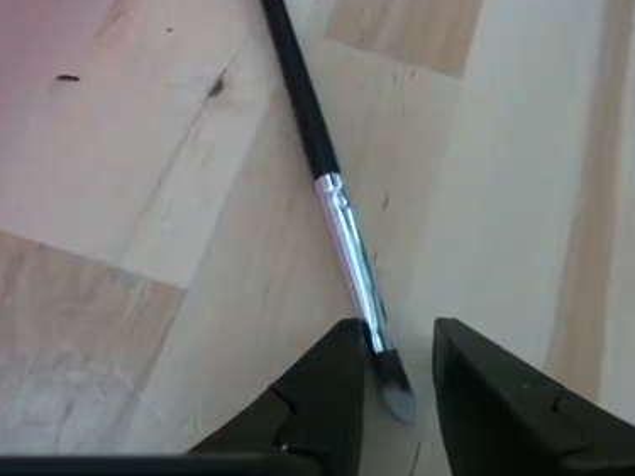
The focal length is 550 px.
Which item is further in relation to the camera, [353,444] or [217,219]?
[217,219]

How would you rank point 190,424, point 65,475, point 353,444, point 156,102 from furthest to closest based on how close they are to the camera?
point 156,102, point 190,424, point 353,444, point 65,475

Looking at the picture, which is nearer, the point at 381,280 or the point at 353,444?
the point at 353,444

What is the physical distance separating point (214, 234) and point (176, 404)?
0.03 meters

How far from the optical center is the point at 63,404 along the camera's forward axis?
9.9 cm

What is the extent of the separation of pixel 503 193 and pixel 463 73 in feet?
0.11

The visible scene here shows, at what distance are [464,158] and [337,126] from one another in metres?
0.03

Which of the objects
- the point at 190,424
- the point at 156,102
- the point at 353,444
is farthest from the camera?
the point at 156,102

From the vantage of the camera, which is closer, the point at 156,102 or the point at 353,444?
the point at 353,444

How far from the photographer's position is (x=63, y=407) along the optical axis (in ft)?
0.33

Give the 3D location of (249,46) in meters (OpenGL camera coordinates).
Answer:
(-0.016, 0.045, -0.132)

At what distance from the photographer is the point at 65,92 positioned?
123mm

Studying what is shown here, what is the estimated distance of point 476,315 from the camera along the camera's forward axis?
11.0 centimetres

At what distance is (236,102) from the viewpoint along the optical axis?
126 mm

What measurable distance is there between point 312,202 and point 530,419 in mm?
67

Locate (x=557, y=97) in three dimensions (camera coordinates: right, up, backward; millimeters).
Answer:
(60, 35, -133)

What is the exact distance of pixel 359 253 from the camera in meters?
0.11

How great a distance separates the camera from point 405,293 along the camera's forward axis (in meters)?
0.11

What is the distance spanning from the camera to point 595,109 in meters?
0.13

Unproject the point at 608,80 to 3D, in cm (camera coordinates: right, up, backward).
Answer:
(7.5, 4.1, -13.7)

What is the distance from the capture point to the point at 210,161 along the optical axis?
0.12m
